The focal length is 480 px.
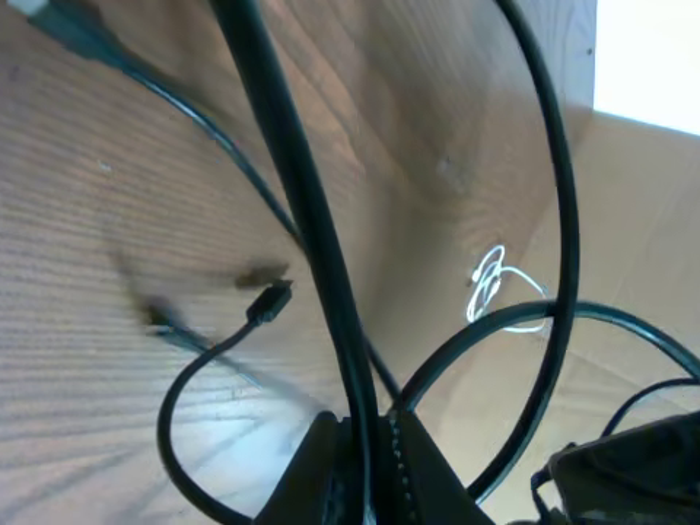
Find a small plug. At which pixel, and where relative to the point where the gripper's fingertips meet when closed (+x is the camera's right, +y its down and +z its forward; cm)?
[271, 301], offset (-4.4, -1.2, 16.9)

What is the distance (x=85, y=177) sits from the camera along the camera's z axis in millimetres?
159

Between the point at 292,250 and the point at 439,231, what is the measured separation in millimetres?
222

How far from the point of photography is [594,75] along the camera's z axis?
72.7 centimetres

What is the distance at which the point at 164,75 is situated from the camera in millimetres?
166

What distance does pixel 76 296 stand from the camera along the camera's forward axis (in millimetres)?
175

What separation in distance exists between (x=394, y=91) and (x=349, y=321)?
24.1 cm

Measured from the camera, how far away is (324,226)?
7.6 centimetres

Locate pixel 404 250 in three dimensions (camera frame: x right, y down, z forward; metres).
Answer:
(0.047, -0.011, 0.408)

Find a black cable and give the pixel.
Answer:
(328,277)

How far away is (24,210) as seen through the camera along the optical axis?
0.148 m

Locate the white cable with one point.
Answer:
(495, 285)

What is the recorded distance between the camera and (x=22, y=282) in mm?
157

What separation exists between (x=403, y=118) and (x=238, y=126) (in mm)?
142

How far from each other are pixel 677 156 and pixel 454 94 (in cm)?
62.8

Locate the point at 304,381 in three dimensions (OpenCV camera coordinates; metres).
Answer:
(-0.034, 0.089, 0.357)

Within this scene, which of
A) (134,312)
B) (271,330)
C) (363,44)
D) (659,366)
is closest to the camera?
(134,312)

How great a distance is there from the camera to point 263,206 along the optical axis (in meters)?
0.238

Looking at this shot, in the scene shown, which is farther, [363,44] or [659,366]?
[659,366]

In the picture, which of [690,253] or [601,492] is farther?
[690,253]
